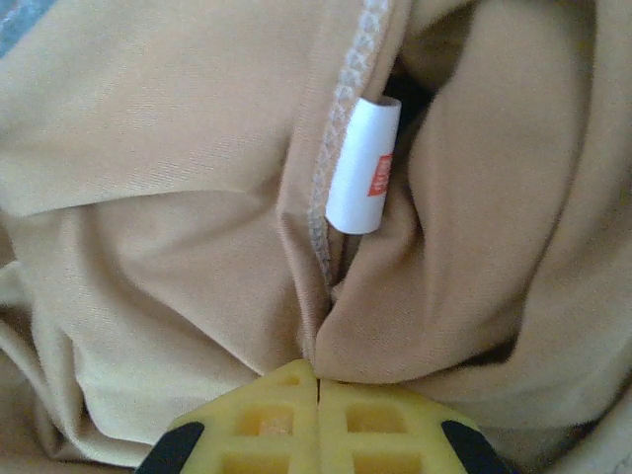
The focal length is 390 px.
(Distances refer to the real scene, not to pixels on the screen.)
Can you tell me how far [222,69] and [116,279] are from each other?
0.070 m

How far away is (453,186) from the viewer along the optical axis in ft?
0.224

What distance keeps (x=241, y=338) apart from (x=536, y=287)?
70 millimetres

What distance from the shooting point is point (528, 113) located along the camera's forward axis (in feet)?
0.207

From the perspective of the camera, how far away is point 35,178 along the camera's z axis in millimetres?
114

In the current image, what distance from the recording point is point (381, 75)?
0.069 meters

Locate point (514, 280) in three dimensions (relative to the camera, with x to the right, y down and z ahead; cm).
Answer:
(3.3, 0.8, 6.5)

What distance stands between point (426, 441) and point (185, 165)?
0.079 m

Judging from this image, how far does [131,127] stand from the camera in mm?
105

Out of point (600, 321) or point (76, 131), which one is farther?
point (76, 131)

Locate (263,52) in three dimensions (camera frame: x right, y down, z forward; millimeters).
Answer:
(-14, -43, 91)

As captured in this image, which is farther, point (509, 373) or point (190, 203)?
point (190, 203)

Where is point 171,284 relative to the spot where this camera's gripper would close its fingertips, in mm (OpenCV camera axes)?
(-43, -21, 16)

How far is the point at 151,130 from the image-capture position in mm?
102

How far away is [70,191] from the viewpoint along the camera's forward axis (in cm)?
11.0

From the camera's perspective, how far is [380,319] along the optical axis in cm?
7.6

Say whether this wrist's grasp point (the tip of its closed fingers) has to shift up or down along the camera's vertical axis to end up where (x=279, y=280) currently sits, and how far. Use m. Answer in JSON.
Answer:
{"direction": "up", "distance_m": 0.023}

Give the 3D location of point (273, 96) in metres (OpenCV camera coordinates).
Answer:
(-0.011, -0.032, 0.090)

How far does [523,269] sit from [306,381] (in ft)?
0.152

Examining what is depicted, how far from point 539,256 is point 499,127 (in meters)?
0.023

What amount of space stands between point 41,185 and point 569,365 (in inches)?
5.45

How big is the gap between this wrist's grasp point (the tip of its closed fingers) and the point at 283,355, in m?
0.013

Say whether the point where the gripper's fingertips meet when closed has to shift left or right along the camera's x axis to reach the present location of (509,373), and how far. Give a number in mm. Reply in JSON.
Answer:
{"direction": "right", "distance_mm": 33}

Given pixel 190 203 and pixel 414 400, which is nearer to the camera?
pixel 414 400

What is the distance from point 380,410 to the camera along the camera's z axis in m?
0.071
